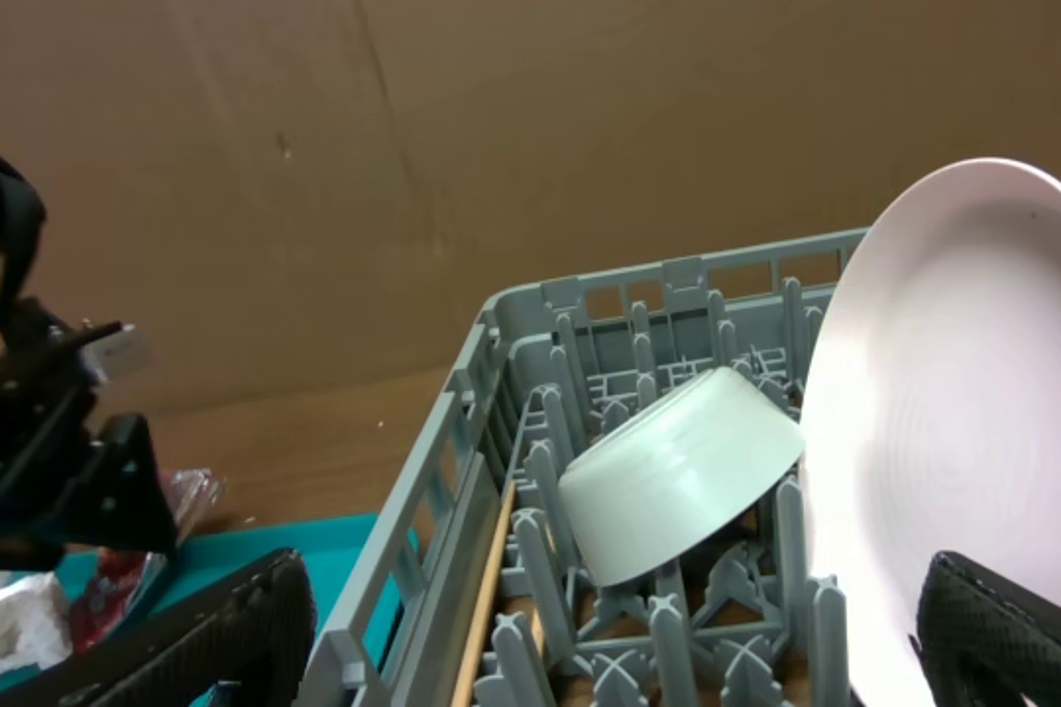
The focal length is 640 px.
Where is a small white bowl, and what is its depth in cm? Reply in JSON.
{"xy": [686, 464], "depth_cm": 23.9}
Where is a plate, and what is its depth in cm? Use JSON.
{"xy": [1001, 403], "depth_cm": 21.0}
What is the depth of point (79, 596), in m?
0.369
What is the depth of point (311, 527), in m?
0.402
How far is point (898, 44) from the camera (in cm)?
52.1
